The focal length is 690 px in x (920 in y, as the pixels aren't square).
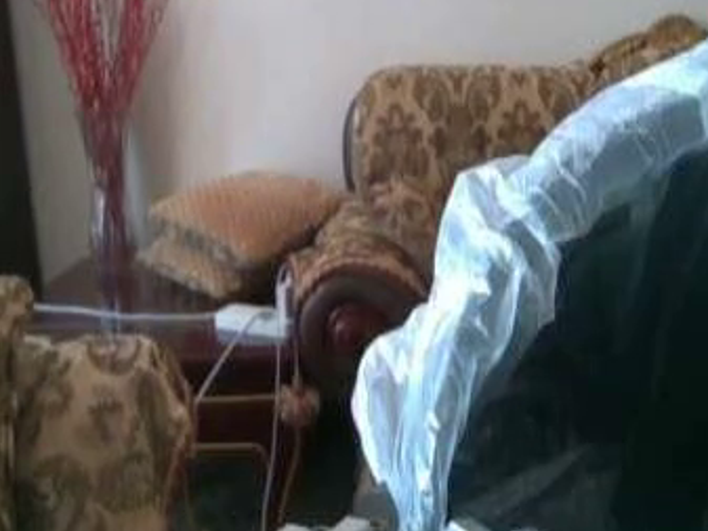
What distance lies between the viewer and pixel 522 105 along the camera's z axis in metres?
1.946

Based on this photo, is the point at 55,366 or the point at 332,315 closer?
the point at 55,366

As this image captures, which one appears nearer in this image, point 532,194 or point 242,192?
point 532,194

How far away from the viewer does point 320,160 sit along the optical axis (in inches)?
90.47

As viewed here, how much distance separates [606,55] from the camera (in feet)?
6.967

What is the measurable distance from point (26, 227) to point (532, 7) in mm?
1769

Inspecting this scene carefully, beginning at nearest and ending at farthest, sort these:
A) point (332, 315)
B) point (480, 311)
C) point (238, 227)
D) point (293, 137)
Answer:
point (480, 311) → point (332, 315) → point (238, 227) → point (293, 137)

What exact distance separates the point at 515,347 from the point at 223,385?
1.444m

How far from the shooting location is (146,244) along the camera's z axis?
2.161 meters

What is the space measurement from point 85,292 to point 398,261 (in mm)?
977

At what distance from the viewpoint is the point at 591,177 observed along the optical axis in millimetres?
172

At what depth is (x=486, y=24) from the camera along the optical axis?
2.200m

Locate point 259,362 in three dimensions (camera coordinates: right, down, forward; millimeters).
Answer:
(-213, 162, 1538)

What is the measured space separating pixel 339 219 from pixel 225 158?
27.40 inches

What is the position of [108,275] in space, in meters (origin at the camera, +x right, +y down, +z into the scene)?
(-0.755, 0.022, 2.098)

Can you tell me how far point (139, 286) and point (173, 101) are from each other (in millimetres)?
569

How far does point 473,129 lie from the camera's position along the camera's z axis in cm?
194.5

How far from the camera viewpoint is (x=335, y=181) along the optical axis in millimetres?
2305

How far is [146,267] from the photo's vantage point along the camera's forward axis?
81.23 inches

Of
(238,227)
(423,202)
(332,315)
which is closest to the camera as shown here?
(332,315)

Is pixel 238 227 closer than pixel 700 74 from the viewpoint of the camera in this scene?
No

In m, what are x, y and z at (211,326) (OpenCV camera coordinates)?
(-0.348, 0.109, 1.663)

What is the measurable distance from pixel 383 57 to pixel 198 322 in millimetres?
953
